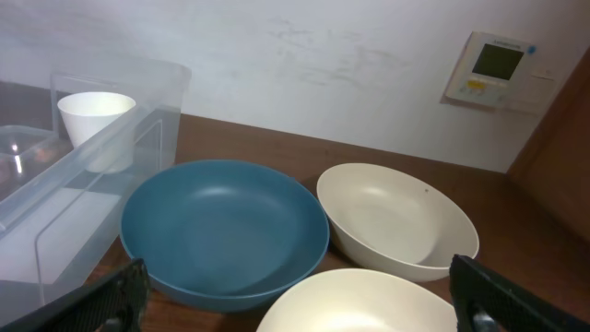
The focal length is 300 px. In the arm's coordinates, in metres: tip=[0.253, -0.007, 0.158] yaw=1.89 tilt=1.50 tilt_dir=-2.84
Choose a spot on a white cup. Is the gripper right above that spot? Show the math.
White cup: at (109, 102)
Where the gripper would land: below the image
Gap right in the image ≈ -0.219 m
Gap up in the image ≈ 0.293 m
Image right, in the arm's axes = (cos(yaw), sin(yaw)) = (cos(1.89), sin(1.89)) = (-0.314, 0.949)
Image up, in the arm's axes = (-sin(yaw), cos(yaw)) = (-0.949, -0.314)
Move = gap right × image right + gap up × image up = -0.219 × (-0.314, 0.949) + 0.293 × (-0.949, -0.314) = (-0.209, -0.300) m
Goal = tip + move = (0.253, -0.007) + (-0.209, -0.300) = (0.044, -0.307) m
Length of the move = √((-0.209)² + (-0.300)²) = 0.366 m
Lined up (within 0.02 m)? 0.366 ≥ 0.02, so no
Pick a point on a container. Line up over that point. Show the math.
Container: at (62, 199)
Where the gripper would land: below the image
Gap right in the image ≈ -0.137 m
Gap up in the image ≈ 0.088 m
Image right, in the arm's axes = (cos(yaw), sin(yaw)) = (cos(1.89), sin(1.89)) = (-0.314, 0.949)
Image up, in the arm's axes = (-sin(yaw), cos(yaw)) = (-0.949, -0.314)
Move = gap right × image right + gap up × image up = -0.137 × (-0.314, 0.949) + 0.088 × (-0.949, -0.314) = (-0.040, -0.158) m
Goal = tip + move = (0.253, -0.007) + (-0.040, -0.158) = (0.213, -0.165) m
Length of the move = √((-0.040)² + (-0.158)²) = 0.163 m
Lined up before moving (within 0.02 m)? 0.163 ≥ 0.02, so no
